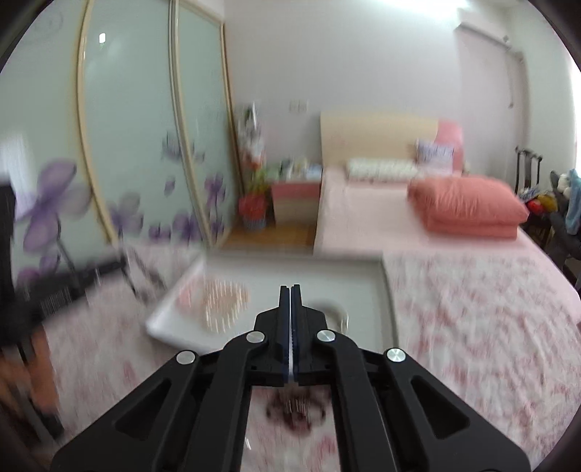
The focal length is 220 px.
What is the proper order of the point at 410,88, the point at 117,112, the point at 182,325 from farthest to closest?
the point at 410,88, the point at 117,112, the point at 182,325

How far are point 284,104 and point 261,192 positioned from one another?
3.076 ft

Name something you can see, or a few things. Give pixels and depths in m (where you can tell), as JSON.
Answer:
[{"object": "dark red bead necklace", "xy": [298, 407]}, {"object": "flowered cloth", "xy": [472, 309], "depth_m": 0.249}]

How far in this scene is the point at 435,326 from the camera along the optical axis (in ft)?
0.80

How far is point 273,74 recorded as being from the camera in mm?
1802

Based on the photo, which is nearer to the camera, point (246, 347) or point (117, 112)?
point (246, 347)

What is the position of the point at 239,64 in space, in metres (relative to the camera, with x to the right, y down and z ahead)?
(-0.521, -1.775, 1.773)

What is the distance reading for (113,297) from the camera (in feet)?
1.13

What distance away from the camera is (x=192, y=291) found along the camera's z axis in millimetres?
353

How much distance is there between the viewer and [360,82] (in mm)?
1706

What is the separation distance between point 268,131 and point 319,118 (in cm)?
53.5

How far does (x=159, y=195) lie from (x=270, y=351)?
4.745ft

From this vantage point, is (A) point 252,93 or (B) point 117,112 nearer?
(B) point 117,112

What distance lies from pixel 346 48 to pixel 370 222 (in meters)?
1.77

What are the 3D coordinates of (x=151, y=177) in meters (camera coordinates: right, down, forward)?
(-0.846, -0.356, 1.152)

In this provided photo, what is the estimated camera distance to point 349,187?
1.68 m

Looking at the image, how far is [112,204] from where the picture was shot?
86.7cm

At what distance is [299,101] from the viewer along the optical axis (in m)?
1.91
